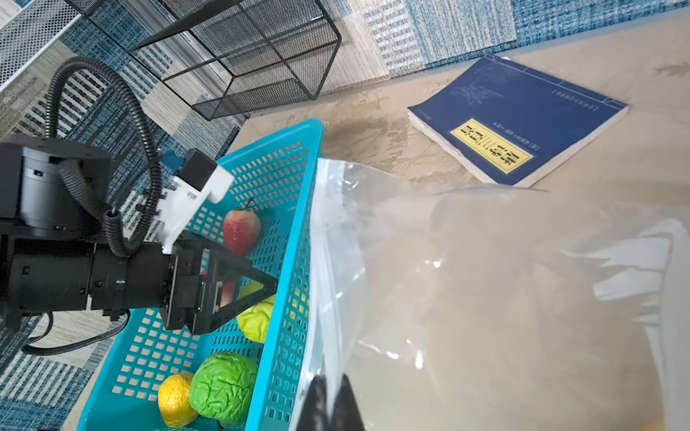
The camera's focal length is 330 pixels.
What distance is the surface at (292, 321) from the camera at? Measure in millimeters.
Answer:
~285 millimeters
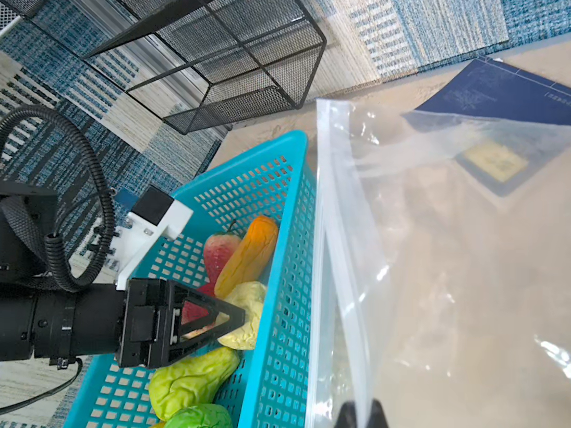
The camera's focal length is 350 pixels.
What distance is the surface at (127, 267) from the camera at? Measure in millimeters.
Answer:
~342 millimeters
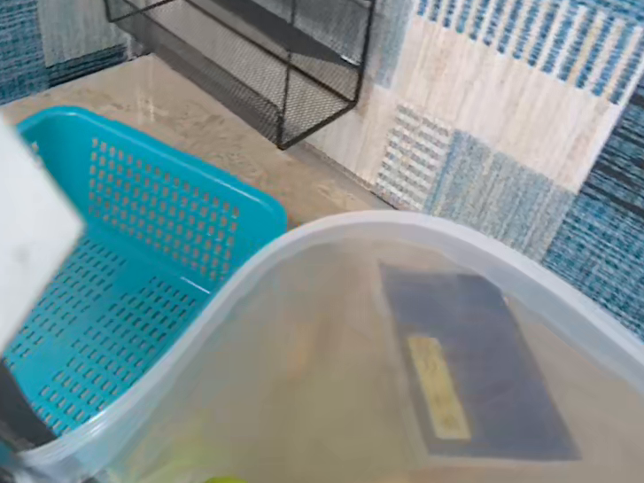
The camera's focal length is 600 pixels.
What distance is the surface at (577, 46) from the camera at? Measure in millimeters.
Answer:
~533 millimeters
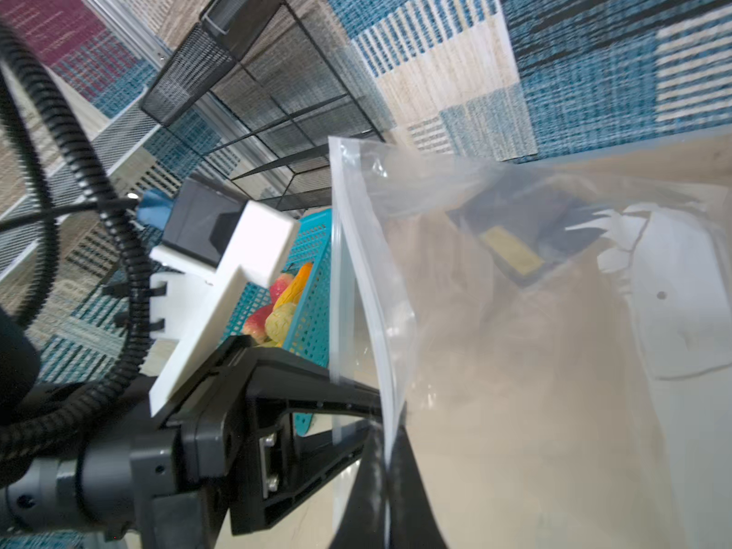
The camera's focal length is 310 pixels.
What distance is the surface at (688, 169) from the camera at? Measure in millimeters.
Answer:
~308 millimeters
